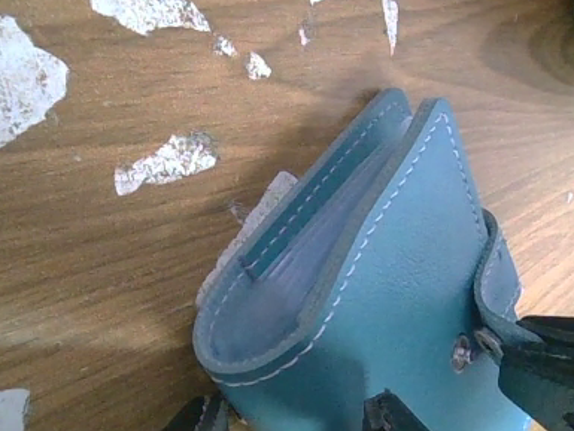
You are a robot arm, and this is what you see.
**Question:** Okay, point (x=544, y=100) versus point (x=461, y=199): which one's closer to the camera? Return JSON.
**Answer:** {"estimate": "point (x=461, y=199)"}

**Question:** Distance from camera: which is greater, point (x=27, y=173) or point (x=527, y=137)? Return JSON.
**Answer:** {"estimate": "point (x=527, y=137)"}

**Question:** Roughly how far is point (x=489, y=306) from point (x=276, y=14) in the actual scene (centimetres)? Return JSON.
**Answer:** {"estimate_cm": 7.6}

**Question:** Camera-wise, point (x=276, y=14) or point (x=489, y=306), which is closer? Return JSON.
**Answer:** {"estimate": "point (x=276, y=14)"}

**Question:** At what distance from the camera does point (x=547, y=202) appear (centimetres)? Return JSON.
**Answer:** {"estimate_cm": 21.6}

